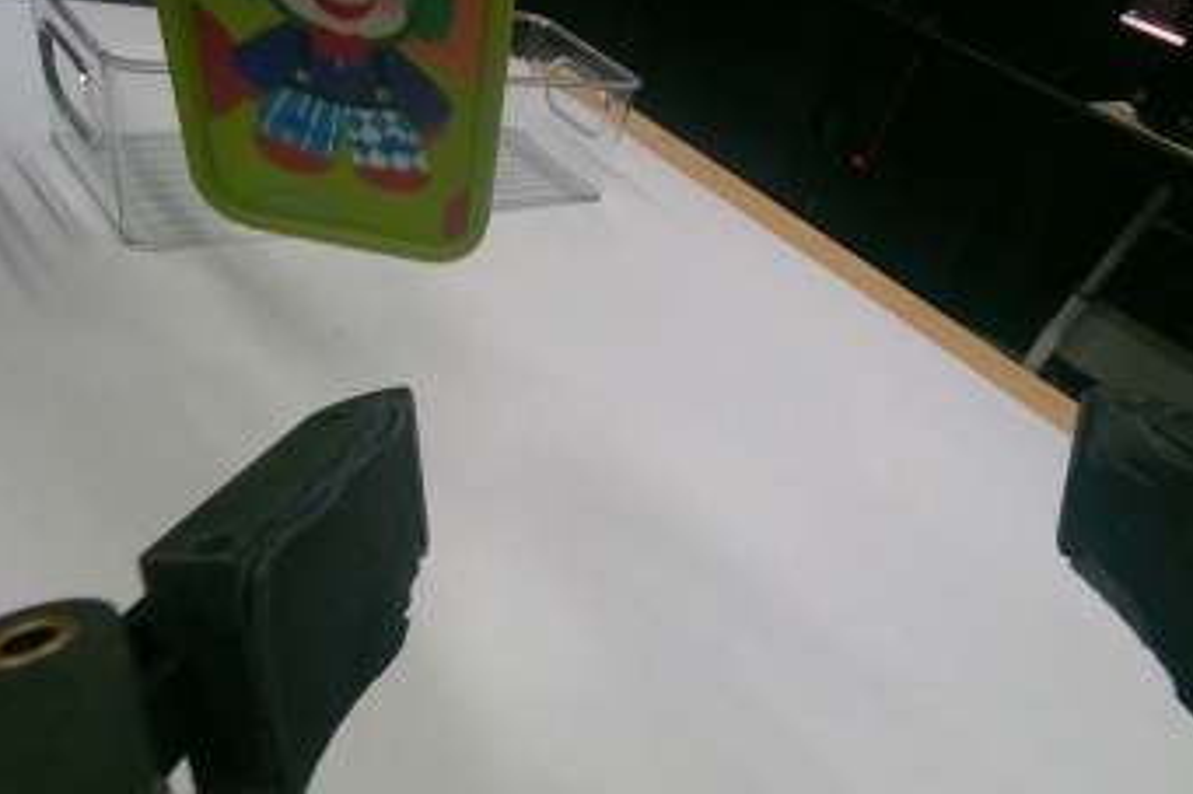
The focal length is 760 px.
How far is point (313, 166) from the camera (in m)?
0.105
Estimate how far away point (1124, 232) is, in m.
1.471
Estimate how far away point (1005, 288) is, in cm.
174.5
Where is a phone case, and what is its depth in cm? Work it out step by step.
Location: (337, 50)
Edges: (180, 106), (502, 106)
Apparent size = 502 − 180 = 322 px
True size ≈ 4.3 cm
Distance from the camera = focal length × true size ÷ apparent size = 760 × 4.3 ÷ 322 = 10.1 cm
